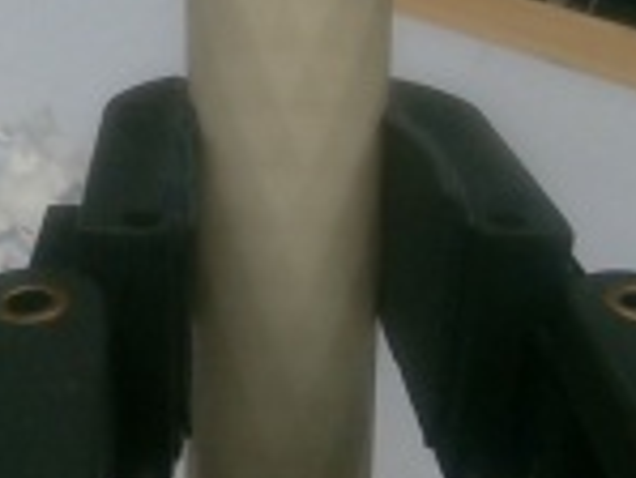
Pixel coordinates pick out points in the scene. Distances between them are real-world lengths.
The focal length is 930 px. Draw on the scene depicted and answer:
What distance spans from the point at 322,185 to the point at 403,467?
0.672 feet

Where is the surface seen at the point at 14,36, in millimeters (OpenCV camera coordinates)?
(-143, -95, 418)

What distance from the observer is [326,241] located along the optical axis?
9.5cm

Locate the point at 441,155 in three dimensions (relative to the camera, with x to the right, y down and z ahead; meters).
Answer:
(0.011, -0.008, 0.089)

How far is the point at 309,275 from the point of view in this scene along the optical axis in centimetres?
9.5

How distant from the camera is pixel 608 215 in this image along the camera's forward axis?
381 millimetres

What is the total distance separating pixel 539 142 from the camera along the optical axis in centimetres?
40.9

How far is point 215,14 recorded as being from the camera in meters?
0.091

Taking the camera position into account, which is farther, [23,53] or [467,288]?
[23,53]

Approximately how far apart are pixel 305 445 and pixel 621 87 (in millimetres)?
389

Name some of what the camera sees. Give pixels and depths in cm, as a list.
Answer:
- brush handle (292,49): 9.0 cm

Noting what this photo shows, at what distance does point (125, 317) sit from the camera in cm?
7.8

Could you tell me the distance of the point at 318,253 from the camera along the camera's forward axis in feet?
0.312

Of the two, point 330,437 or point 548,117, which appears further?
point 548,117

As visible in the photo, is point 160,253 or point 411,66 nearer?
point 160,253

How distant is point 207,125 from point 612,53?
1.475ft

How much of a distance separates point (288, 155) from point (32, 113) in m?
0.311

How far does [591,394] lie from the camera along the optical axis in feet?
0.239
